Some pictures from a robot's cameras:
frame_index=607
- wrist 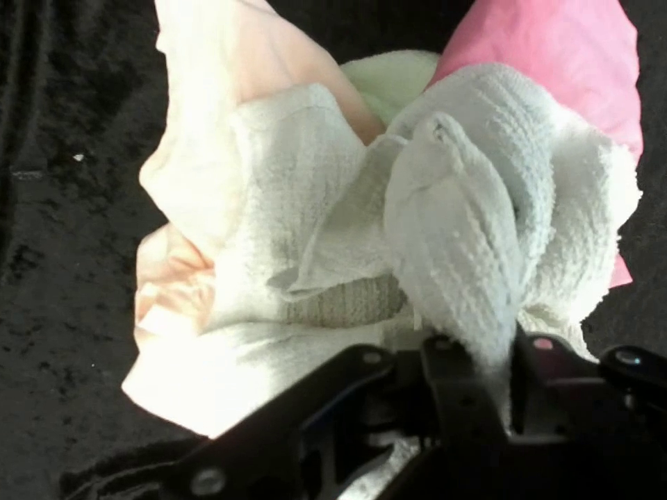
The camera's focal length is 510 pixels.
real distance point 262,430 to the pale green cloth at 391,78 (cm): 20.4
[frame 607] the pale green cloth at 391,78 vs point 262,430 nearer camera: point 262,430
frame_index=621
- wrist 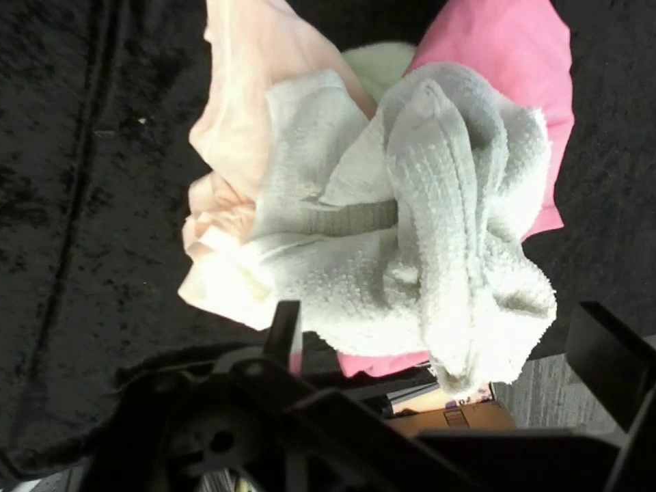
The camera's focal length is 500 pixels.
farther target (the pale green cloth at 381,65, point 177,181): point 177,181
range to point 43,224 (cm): 41.0
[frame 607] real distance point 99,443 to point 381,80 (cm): 32.1
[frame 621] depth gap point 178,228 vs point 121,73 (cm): 5.6
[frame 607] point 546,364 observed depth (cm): 11.6
